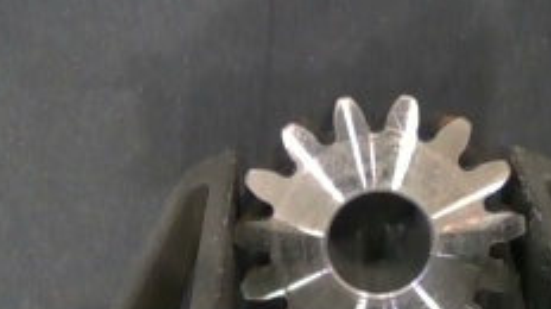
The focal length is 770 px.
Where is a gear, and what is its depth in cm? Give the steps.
Position in the image: (381, 231)
Endpoints: (270, 216), (492, 257)
Size in pixels = √((492 - 270)² + (257 - 216)²) = 226 px
Physical size ≈ 3.3 cm
Distance = focal length · physical size / size in pixels = 770 · 3.3 / 226 = 11.2 cm
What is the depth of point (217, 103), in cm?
13.3
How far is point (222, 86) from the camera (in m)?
0.133
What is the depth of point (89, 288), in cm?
14.0
